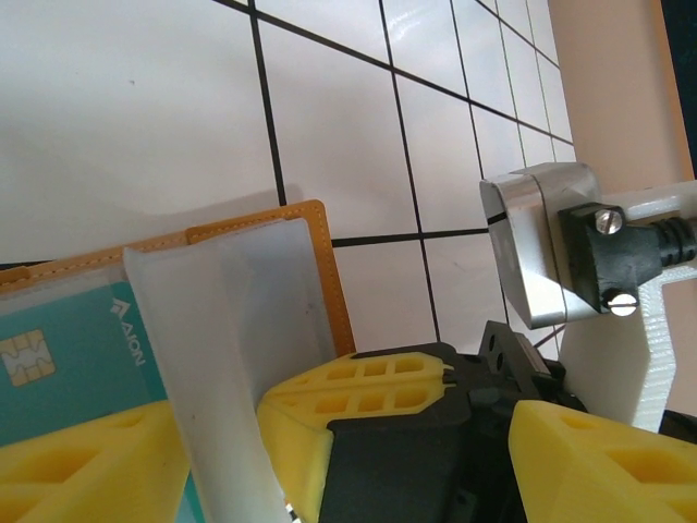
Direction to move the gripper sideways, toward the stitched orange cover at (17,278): left.
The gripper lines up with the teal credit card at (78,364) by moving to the left.
